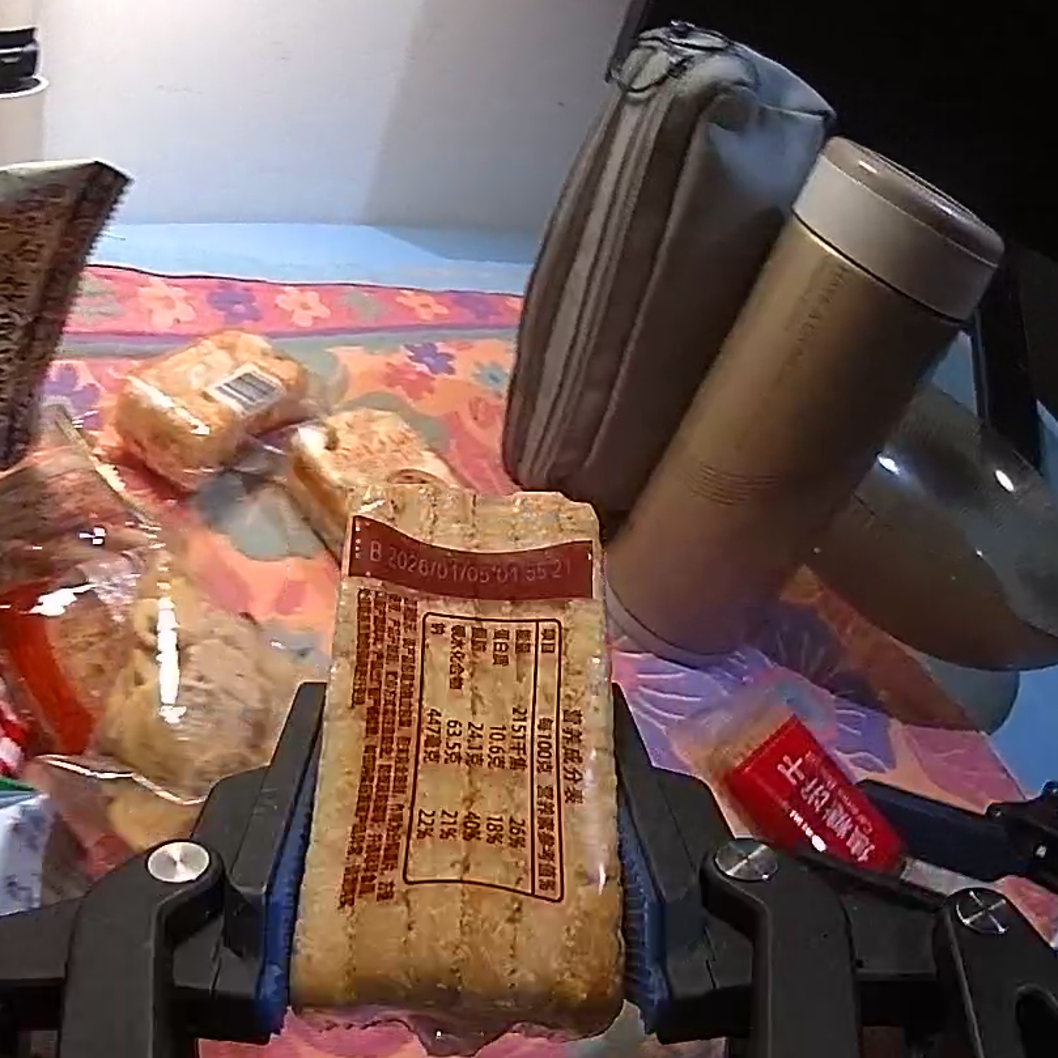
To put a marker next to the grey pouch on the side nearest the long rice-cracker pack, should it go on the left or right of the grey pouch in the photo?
left
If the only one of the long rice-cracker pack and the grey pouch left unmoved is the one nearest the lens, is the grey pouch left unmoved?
no
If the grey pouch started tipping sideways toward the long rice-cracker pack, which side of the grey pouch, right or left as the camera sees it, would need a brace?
left
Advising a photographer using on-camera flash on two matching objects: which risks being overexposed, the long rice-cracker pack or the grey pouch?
the long rice-cracker pack
